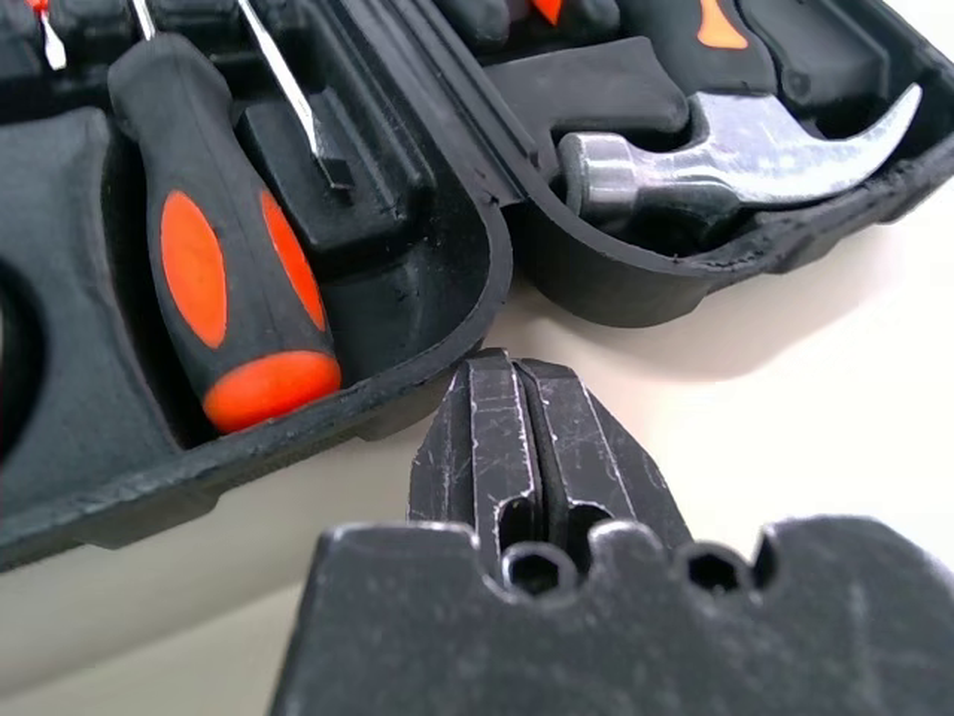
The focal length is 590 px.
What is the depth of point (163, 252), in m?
0.109
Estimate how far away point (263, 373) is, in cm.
10.1
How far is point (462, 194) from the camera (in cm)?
12.3
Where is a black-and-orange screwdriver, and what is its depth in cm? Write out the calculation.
Pixel: (240, 302)
Edge pixels: (148, 233), (264, 183)
Span in pixels = sqrt((264 - 148)^2 + (233 - 183)^2) = 126 px
Physical span: about 2.4 cm
Distance = focal length * physical span / span in pixels = 590 * 2.4 / 126 = 11.2 cm
